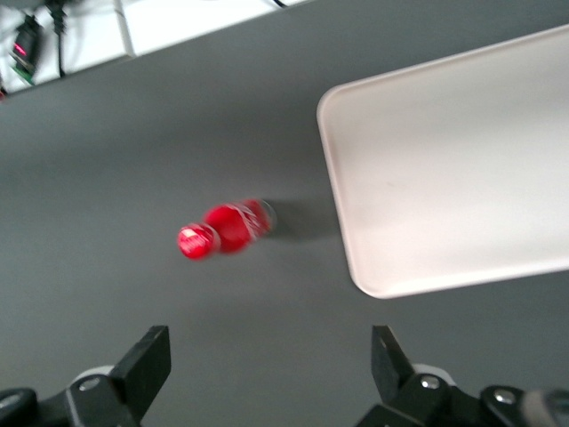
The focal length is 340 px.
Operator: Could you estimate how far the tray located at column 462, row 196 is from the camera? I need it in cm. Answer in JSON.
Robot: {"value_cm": 41.9}
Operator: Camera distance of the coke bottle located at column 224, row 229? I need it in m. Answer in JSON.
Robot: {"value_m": 0.345}
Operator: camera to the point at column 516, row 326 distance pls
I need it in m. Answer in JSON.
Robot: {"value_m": 0.425}
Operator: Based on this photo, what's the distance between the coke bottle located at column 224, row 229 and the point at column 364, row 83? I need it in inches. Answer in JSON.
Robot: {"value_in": 9.9}
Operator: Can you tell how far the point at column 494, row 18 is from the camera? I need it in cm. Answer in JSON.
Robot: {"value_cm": 39.5}
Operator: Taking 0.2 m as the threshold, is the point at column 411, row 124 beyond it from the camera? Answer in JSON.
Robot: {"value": true}
